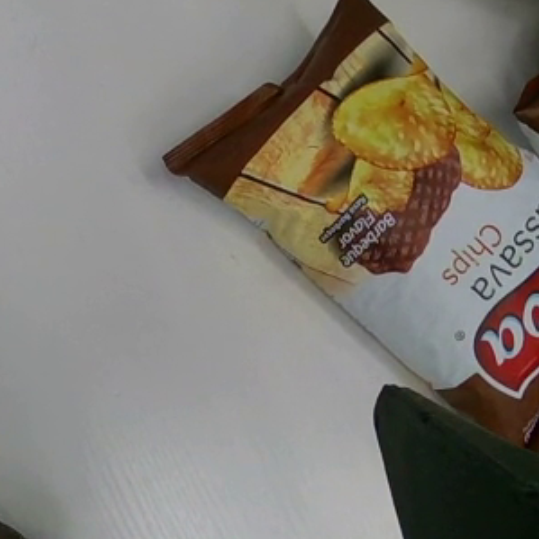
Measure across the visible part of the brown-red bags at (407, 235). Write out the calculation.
Real span ≈ 13.8 cm
Edge pixels: (345, 310), (497, 129)
Span in pixels = √((497 − 345)² + (310 − 129)²) = 236 px
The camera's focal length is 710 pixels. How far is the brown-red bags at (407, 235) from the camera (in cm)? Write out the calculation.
Depth = focal length × real span / span in pixels = 710 × 13.8 / 236 = 41.5 cm
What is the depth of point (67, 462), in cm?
37.7
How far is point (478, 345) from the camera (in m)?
0.394
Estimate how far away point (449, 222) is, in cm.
39.0
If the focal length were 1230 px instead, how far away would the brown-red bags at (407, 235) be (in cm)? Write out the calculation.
Depth = focal length × real span / span in pixels = 1230 × 13.8 / 236 = 71.9 cm
